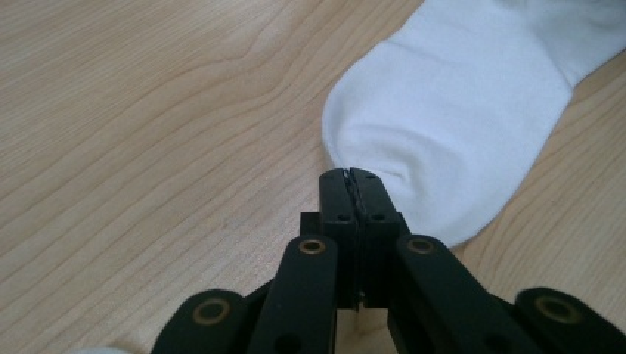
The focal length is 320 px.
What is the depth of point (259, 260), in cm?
11.6
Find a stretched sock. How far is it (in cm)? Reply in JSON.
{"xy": [473, 111], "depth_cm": 12.2}
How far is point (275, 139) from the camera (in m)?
0.135
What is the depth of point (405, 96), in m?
0.127
